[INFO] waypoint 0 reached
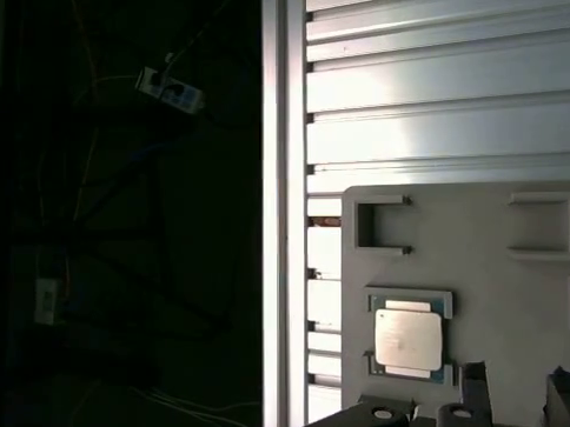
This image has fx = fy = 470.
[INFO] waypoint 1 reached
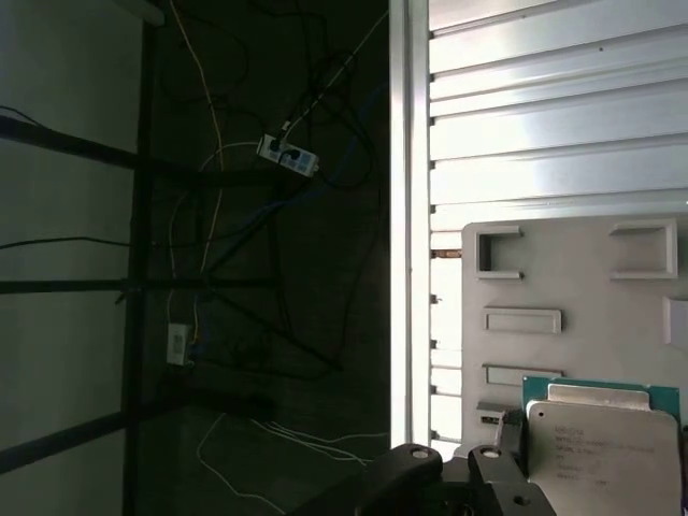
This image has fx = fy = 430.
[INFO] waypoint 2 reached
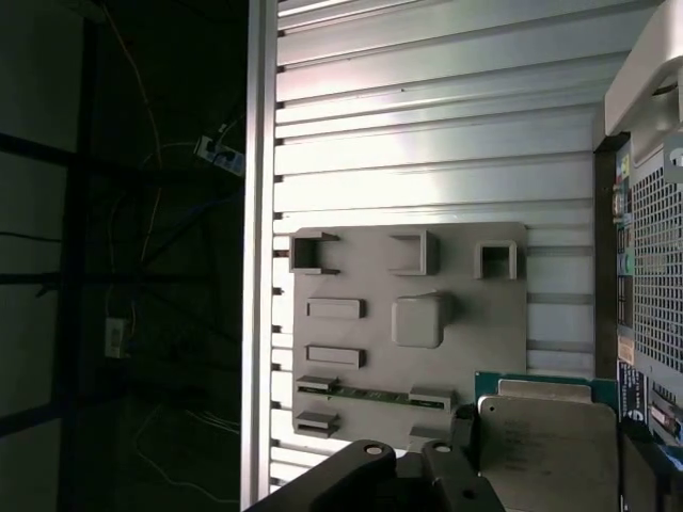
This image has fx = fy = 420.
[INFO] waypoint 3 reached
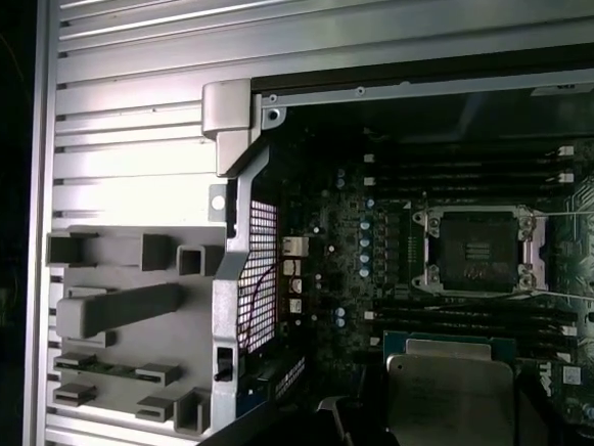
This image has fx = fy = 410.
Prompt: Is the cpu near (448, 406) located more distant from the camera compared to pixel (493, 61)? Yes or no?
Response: No

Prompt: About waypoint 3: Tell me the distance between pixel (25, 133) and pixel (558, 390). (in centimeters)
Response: Approx. 181.6cm

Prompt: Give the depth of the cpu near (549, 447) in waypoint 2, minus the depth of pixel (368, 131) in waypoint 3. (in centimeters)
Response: -15.4cm

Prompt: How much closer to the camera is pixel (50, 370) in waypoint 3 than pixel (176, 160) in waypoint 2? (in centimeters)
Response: 101.1cm

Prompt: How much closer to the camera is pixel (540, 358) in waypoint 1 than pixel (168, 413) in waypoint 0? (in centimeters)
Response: 103.5cm

